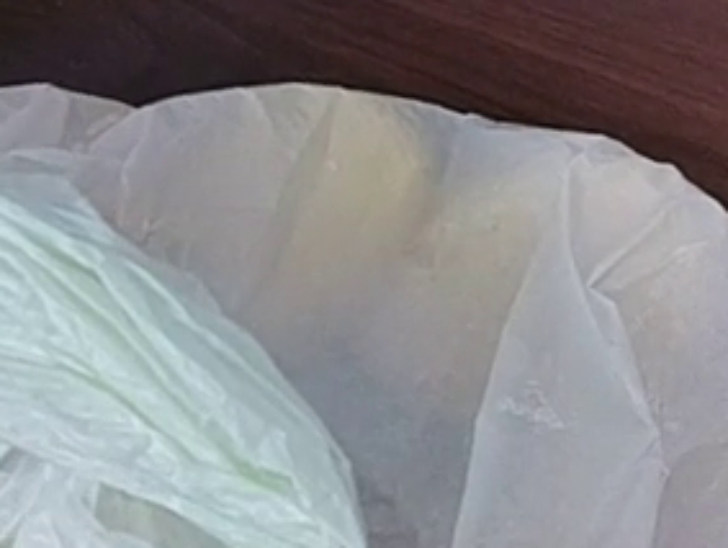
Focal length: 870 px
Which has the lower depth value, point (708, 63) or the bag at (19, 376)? bag at (19, 376)
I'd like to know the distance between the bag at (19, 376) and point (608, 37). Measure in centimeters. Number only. 22.3
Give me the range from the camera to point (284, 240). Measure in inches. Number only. 9.4
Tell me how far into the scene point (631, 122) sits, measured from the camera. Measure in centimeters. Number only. 26.8
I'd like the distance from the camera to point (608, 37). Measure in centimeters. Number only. 28.3
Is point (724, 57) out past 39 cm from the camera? no
